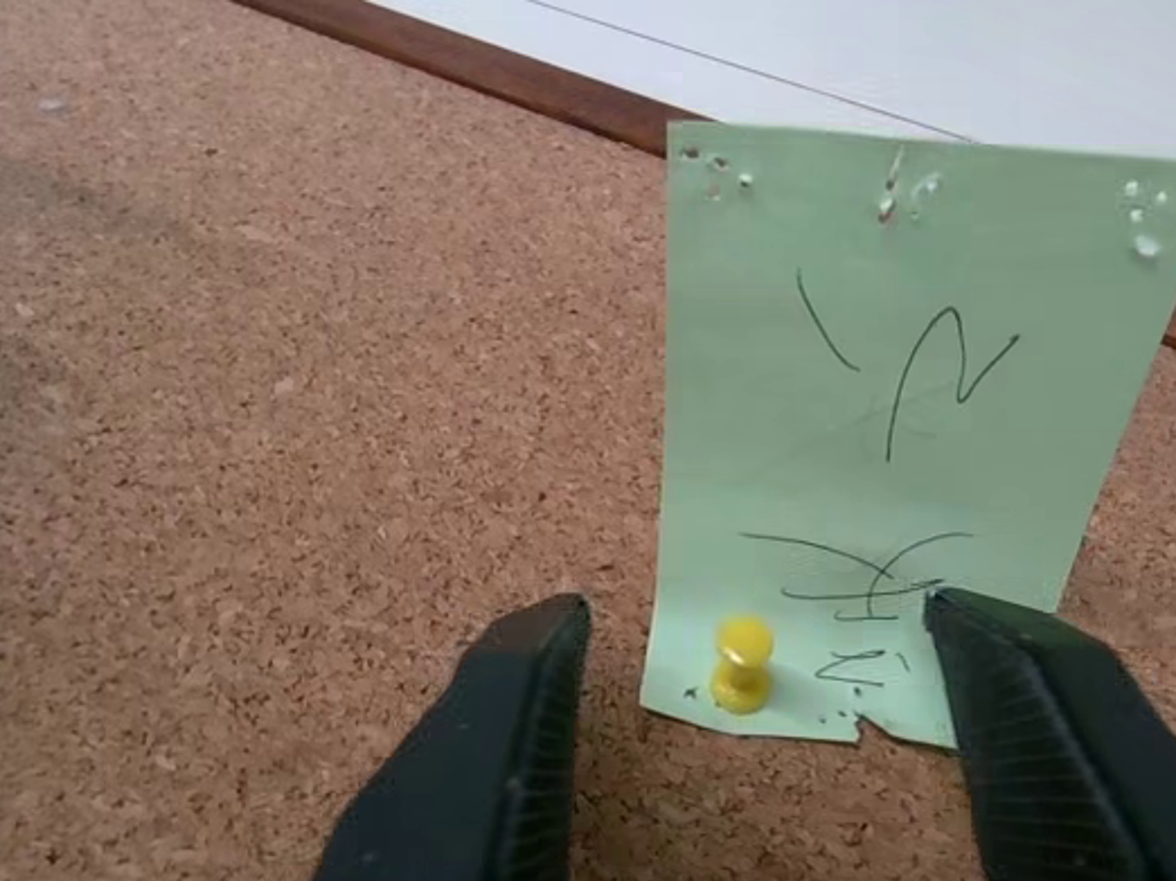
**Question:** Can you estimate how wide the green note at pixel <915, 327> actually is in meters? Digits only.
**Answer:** 0.053

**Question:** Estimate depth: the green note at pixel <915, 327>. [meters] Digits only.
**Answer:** 0.098

